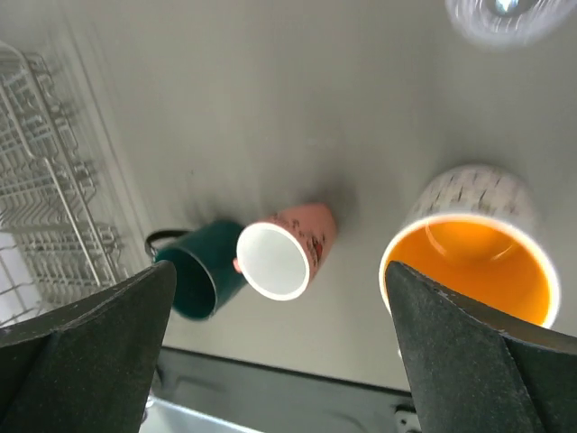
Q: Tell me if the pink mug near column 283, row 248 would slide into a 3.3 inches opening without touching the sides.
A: Yes
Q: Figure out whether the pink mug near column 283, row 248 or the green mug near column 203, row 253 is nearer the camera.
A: pink mug
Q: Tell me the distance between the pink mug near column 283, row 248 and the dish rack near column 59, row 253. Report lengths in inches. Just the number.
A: 21.4
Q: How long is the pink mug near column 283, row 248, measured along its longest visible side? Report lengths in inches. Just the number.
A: 3.6
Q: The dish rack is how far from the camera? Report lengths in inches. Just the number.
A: 25.1
